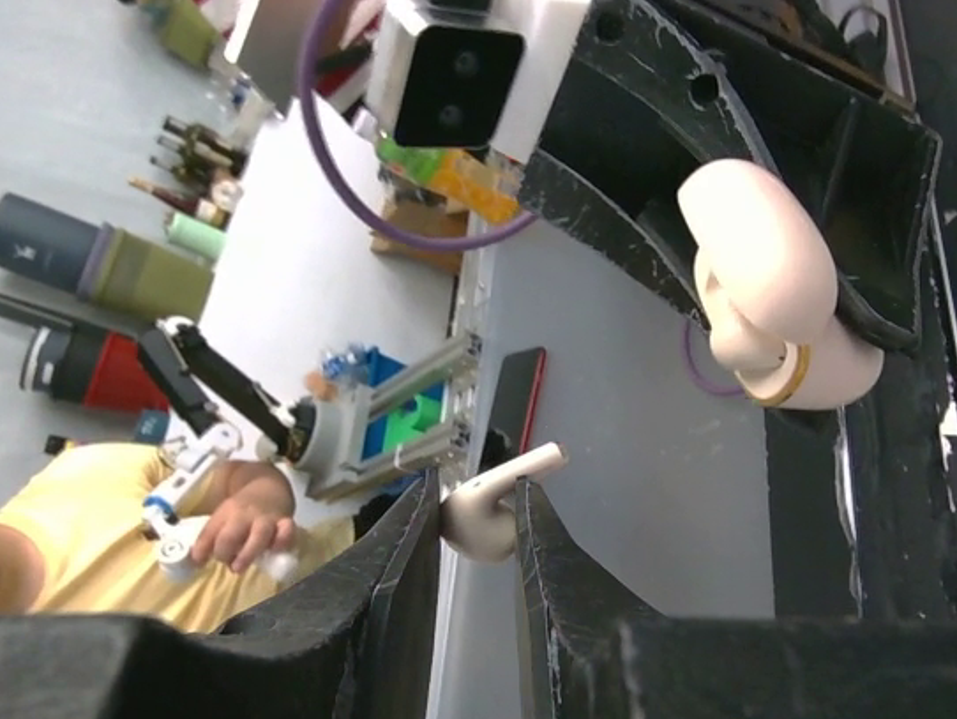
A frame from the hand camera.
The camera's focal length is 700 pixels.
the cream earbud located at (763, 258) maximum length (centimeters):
6.2
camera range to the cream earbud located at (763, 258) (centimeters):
13.4
